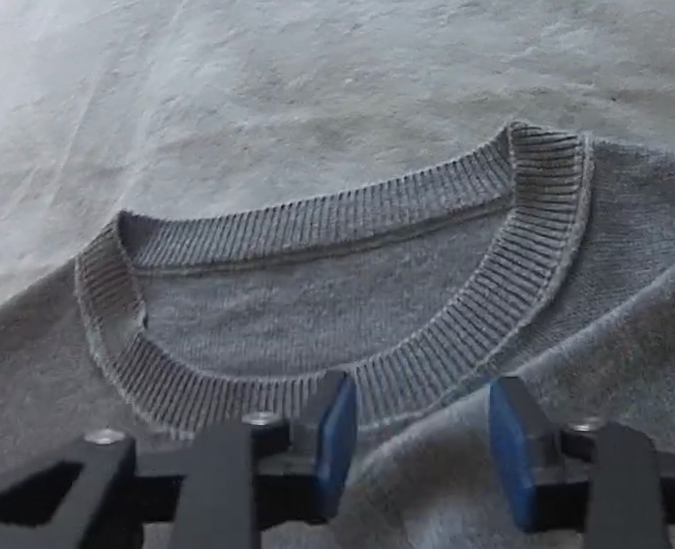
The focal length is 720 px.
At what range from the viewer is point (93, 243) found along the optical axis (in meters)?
0.29

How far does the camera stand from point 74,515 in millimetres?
73

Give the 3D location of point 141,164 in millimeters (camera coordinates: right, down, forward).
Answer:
(-93, -51, 329)

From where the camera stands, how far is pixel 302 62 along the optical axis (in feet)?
1.03

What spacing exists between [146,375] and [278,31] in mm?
173

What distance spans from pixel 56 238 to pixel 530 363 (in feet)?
0.78

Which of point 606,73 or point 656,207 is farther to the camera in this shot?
point 606,73

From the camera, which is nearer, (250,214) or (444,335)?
(444,335)

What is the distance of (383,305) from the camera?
241mm

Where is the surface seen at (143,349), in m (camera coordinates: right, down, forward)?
(-0.074, 0.029, 0.268)

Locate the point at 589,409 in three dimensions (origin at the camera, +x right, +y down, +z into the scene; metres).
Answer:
(0.065, 0.036, 0.179)

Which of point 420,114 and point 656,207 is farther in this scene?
point 420,114

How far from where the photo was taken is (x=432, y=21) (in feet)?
0.96

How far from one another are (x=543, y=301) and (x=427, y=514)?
0.238ft

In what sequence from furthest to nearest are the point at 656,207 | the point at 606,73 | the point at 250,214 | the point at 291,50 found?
the point at 291,50 > the point at 250,214 > the point at 606,73 > the point at 656,207

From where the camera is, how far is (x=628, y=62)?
0.24 meters

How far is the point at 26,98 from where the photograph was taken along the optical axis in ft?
1.33

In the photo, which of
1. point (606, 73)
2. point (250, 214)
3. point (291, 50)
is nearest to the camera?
point (606, 73)

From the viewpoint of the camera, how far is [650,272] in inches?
7.94

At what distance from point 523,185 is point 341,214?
69 millimetres

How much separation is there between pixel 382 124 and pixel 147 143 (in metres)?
0.12

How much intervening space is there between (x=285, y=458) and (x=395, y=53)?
229 millimetres

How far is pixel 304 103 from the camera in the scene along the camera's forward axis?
302 millimetres
